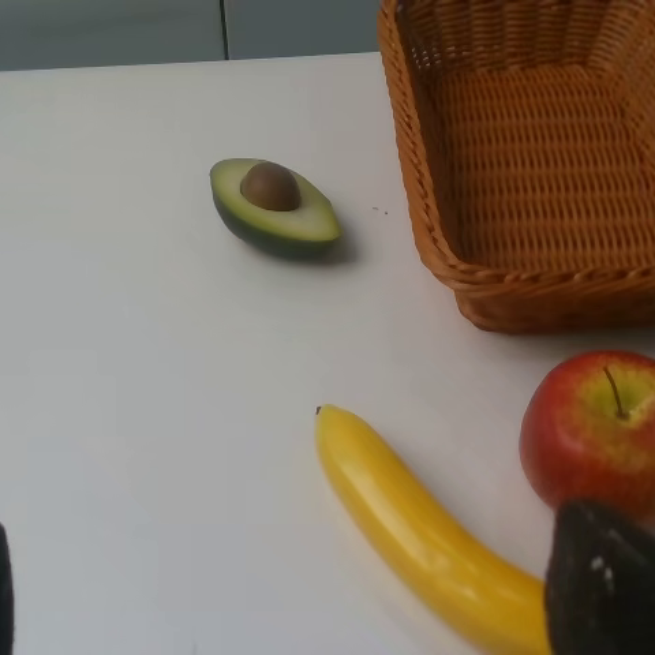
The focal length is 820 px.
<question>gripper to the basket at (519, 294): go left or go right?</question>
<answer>My answer: right.</answer>
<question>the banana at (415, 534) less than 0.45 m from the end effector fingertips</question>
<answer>Yep</answer>
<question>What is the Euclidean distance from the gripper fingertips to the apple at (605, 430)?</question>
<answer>approx 277 mm</answer>
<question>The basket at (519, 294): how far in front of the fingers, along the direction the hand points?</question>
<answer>Around 279 mm to go.</answer>
